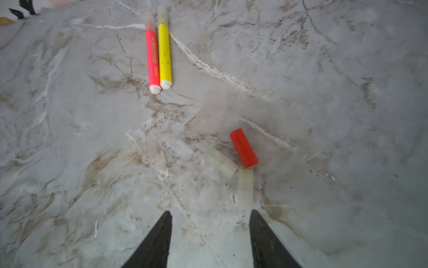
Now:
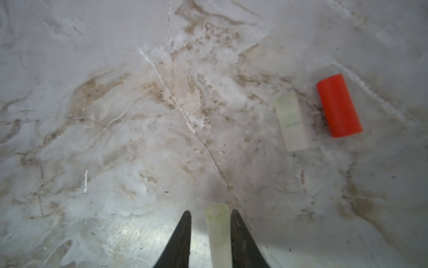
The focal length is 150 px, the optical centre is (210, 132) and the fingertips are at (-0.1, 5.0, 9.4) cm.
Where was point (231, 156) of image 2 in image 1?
[187, 192]
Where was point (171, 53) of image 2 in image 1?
[145, 131]
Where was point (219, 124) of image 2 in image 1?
[177, 172]
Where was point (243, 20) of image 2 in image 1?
[185, 104]
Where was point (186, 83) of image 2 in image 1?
[155, 149]
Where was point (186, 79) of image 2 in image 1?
[155, 146]
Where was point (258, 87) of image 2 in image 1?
[198, 143]
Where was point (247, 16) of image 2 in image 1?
[187, 101]
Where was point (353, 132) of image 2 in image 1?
[253, 163]
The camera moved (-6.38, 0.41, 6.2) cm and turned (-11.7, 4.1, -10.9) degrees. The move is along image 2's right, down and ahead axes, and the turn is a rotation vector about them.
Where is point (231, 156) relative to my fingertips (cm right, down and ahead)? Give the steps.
Same point in image 1: (187, 192)
Lens distortion: small
Without the rotation = (187, 192) rotated by (11.7, -4.1, 10.9) degrees = (170, 153)
Shift in x = 170 − 231 = -61 px
Pixels from centre = 170 − 210 = -40 px
Depth = (focal length × move right − pixels from centre × move ahead) ÷ shift = (150 × (-6.38) − (-40) × 6.2) ÷ (-61) = (-957 − (-248)) ÷ (-61) = -709 ÷ (-61) = 11.6 cm
Right of the camera ≈ 1.6 cm
Down from the camera ≈ 1.7 cm
From the fingertips = (right, down, depth) − fingertips = (1.6, 1.7, 11.6) − (-0.1, 5.0, 9.4) = (1.7, -3.3, 2.2) cm
Between the fingers? no
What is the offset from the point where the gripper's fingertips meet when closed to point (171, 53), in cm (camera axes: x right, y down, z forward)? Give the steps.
Same point in image 1: (145, 131)
Lens distortion: small
Without the rotation = (145, 131) rotated by (11.7, -4.1, 10.9) degrees = (134, 85)
Shift in x = 134 − 171 = -37 px
Pixels from centre = 134 − 210 = -76 px
Depth = (focal length × move right − pixels from centre × move ahead) ÷ shift = (150 × (-6.38) − (-76) × 6.2) ÷ (-37) = (-957 − (-471.2)) ÷ (-37) = -485.8 ÷ (-37) = 13.1 cm
Right of the camera ≈ -3.4 cm
Down from the camera ≈ -6.5 cm
From the fingertips = (right, down, depth) − fingertips = (-3.4, -6.5, 13.1) − (-0.1, 5.0, 9.4) = (-3.3, -11.5, 3.7) cm
Between the fingers? no
